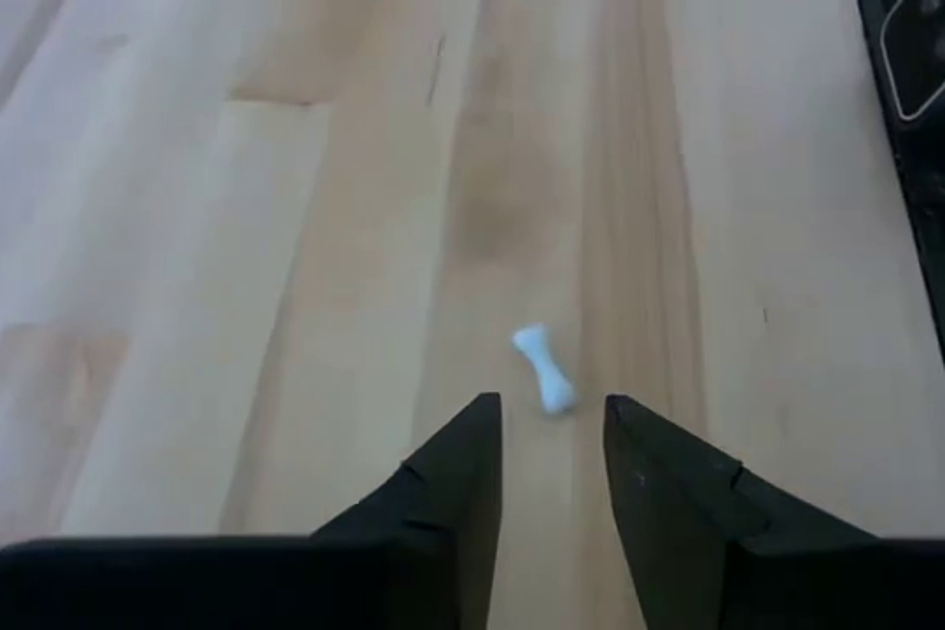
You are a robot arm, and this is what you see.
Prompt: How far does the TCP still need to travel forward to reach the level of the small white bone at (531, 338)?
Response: 0.053 metres

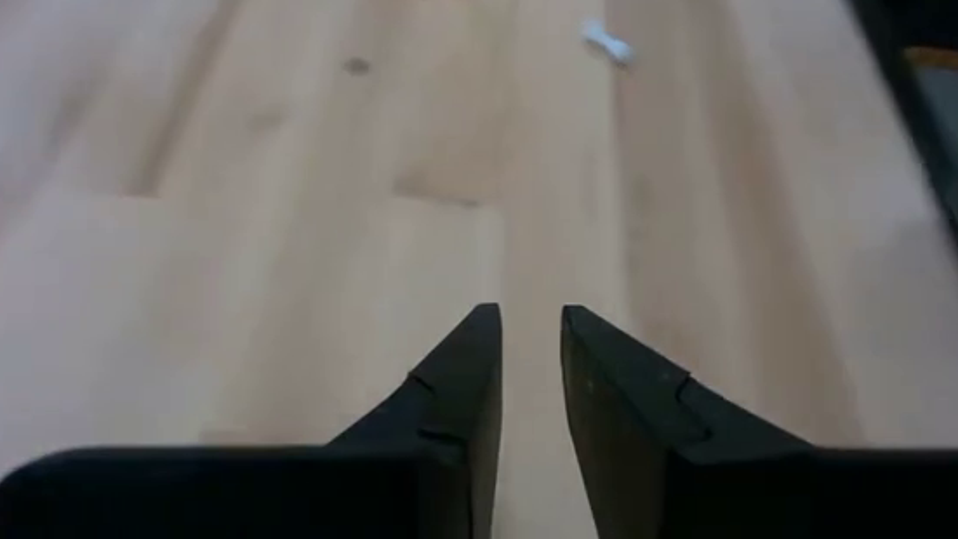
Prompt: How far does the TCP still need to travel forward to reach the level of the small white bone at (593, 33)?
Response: 0.198 metres

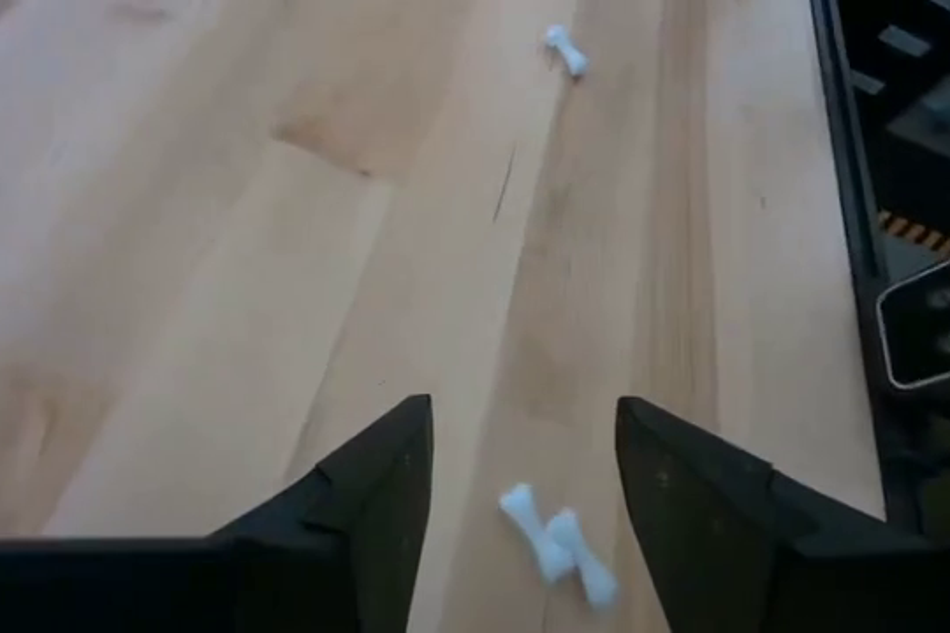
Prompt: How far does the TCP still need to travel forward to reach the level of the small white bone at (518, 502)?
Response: 0.032 metres

